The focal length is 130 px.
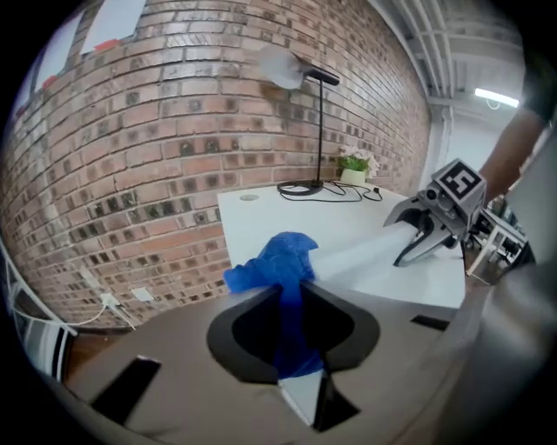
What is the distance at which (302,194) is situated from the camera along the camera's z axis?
1.390ft

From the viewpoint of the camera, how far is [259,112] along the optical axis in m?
0.369

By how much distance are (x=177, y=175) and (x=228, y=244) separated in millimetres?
329

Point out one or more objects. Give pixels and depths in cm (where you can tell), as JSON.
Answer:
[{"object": "strip", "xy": [362, 251]}, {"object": "cloth", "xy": [282, 265], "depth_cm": 10.9}]

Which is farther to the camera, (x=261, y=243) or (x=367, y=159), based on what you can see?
(x=367, y=159)

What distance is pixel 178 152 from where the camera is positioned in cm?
30.0

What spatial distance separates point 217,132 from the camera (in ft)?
1.097

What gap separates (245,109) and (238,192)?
0.281m

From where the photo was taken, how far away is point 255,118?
14.63 inches

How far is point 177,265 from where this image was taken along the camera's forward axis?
0.431m

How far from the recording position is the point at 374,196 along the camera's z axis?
48.1 centimetres

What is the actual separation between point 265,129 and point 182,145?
0.278 m

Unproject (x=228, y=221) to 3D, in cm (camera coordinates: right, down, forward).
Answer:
(-12.7, 0.8, 26.1)

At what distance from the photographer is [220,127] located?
0.333 m

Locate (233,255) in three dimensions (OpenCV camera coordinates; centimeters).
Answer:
(-8.0, 5.6, 17.8)

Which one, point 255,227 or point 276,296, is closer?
point 276,296

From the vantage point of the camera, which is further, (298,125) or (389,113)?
(389,113)

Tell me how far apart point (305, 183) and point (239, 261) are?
41.7cm
